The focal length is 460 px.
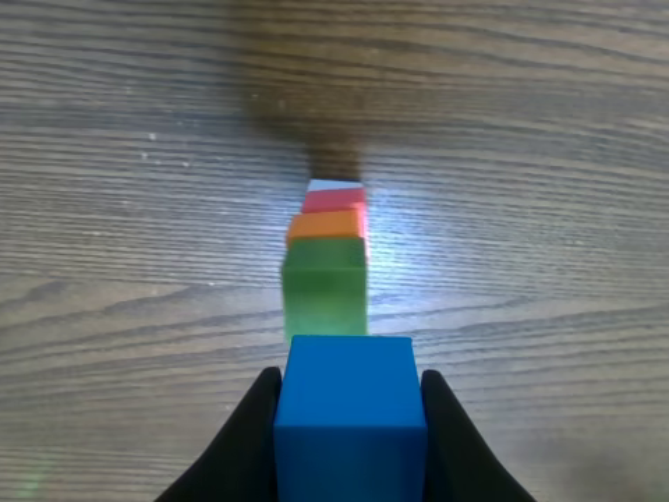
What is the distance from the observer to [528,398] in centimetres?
26.9

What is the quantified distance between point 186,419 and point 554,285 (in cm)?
23.1

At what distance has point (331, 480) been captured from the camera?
8.0cm

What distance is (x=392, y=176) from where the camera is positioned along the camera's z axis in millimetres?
227

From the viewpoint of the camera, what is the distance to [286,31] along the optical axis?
0.677 ft

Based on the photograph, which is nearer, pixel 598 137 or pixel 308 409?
pixel 308 409

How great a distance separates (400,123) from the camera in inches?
8.57

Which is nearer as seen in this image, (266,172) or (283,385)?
(283,385)

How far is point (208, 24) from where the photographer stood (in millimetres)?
207

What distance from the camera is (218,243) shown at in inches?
9.53

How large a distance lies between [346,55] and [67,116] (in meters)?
0.137

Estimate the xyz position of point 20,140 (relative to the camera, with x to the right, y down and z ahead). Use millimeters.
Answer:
(-154, -54, 227)

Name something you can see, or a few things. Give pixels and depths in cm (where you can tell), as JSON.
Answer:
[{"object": "orange cube", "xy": [326, 227], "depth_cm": 16.3}, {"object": "green cube", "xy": [324, 285], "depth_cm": 14.2}, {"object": "blue cube", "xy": [350, 410], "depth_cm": 8.0}, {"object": "white cube", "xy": [335, 184]}]

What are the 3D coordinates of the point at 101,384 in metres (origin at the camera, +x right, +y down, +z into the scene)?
(-0.140, 0.080, 0.276)

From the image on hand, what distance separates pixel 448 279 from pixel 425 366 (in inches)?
2.19

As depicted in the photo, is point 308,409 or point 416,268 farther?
point 416,268

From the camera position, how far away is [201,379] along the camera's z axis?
272 mm

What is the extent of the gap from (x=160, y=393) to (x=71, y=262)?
92 millimetres
